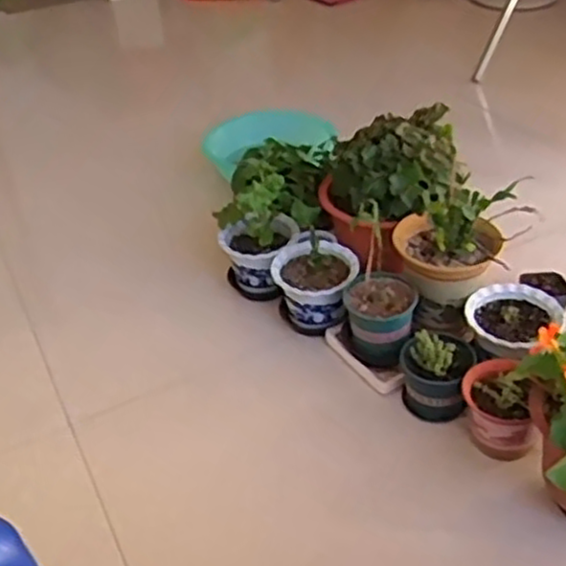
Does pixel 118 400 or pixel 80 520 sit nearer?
pixel 80 520

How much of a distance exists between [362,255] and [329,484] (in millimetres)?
519

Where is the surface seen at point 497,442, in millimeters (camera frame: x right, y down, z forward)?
(384, 286, 1332)

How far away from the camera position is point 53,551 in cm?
129.2

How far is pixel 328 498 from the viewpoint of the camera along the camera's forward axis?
1.36m

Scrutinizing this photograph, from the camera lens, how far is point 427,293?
153.9 centimetres

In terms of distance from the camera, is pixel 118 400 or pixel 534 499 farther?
pixel 118 400

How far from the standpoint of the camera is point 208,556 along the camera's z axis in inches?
49.65

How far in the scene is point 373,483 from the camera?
1.39 m

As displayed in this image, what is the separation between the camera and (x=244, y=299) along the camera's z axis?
180.0 centimetres

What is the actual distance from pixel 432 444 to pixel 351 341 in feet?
0.93

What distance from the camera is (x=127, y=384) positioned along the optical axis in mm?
1651

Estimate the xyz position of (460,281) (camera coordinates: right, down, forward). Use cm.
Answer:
(35.8, -0.4, 150.9)

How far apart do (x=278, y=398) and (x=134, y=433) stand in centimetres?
29.9

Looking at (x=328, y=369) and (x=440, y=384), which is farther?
(x=328, y=369)

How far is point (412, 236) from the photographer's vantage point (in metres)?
1.58

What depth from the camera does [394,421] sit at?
1.47 meters

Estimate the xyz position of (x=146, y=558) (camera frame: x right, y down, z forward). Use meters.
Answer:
(-0.227, 0.459, 1.263)

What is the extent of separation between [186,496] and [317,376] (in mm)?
387

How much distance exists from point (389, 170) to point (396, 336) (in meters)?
0.35

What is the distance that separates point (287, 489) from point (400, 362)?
0.32m
